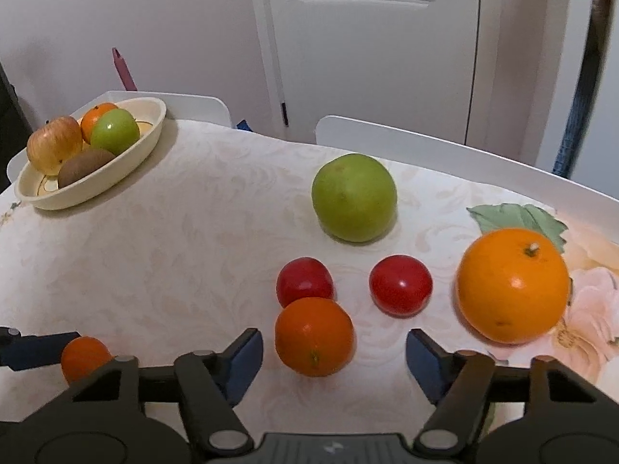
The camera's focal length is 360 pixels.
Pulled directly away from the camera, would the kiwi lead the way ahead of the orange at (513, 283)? yes
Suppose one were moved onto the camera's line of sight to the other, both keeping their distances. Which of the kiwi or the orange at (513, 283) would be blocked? the kiwi
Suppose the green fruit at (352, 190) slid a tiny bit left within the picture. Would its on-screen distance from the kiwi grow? no
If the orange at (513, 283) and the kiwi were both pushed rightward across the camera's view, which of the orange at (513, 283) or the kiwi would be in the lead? the orange
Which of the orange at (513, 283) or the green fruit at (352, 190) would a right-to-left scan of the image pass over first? the orange
